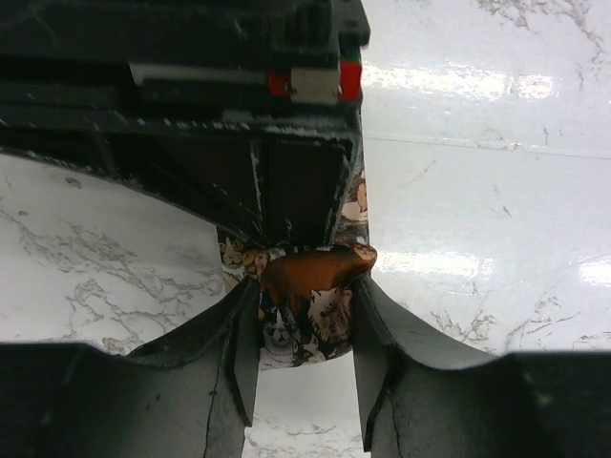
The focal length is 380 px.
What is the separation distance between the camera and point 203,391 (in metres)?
0.06

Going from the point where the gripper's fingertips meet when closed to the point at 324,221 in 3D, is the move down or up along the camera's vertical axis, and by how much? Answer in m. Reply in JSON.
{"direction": "up", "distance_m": 0.021}

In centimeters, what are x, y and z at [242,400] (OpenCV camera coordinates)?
(-1.7, 4.3, 9.5)

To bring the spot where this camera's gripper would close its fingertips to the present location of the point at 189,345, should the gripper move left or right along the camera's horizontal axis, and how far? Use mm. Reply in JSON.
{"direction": "left", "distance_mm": 23}

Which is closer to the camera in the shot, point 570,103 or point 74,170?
point 74,170

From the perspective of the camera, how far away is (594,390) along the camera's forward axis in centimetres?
3.2

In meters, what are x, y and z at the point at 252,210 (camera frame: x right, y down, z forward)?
(-0.019, -0.006, 0.120)

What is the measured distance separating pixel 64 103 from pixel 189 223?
0.09 m

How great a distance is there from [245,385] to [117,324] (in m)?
0.11

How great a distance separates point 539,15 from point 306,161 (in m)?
0.13

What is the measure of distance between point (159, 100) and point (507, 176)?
0.476ft

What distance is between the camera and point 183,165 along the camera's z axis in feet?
0.35

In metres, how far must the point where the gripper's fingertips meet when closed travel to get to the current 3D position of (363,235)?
0.03

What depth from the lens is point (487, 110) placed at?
0.16 m

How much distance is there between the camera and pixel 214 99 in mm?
77

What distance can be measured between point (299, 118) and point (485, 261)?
0.422ft

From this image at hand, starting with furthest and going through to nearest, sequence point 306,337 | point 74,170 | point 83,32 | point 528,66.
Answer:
point 528,66 > point 306,337 > point 74,170 > point 83,32

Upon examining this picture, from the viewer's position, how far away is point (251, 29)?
6.3 cm

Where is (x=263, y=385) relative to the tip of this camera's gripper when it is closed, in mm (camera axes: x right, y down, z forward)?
(-21, 57, 33)

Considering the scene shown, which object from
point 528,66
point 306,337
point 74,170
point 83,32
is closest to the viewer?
point 83,32

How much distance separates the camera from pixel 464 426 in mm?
46

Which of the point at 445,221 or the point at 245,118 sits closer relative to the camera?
the point at 245,118

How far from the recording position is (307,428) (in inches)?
7.40

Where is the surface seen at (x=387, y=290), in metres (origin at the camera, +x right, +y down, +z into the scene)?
(0.035, 0.028, 0.173)

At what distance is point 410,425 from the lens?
62mm

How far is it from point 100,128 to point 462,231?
0.14 meters

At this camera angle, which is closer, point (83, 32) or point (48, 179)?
point (83, 32)
